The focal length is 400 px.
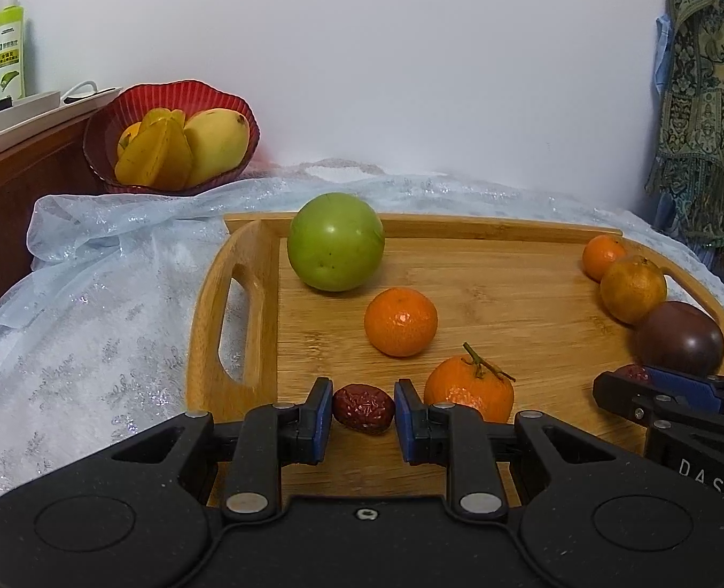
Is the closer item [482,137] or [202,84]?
[202,84]

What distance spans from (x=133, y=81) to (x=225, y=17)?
0.574 feet

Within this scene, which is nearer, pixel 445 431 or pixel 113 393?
pixel 445 431

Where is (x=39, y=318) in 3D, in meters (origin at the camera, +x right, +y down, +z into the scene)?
(-0.232, 0.018, 0.217)

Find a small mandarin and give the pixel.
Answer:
(602, 257)

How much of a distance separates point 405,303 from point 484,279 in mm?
106

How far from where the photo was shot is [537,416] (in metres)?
0.09

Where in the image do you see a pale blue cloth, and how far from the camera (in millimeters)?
(75,329), 214 millimeters

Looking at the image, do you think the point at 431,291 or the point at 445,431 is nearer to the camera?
the point at 445,431

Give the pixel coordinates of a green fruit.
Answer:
[335,242]

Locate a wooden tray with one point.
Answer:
[502, 286]

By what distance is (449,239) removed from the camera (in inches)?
12.80

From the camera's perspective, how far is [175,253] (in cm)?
28.2

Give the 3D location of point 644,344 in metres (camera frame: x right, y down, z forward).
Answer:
(0.176, 0.032, 0.202)

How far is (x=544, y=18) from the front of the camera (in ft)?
1.54

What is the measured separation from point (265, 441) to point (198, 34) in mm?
602

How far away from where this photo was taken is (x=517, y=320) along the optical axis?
9.54 inches

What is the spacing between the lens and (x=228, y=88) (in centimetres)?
51.7

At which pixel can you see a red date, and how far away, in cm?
(363, 407), 15.6 cm

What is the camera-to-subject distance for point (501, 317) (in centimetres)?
24.4

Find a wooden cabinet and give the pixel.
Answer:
(0,206)

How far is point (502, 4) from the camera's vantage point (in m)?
0.46

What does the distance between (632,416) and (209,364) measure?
7.54 inches
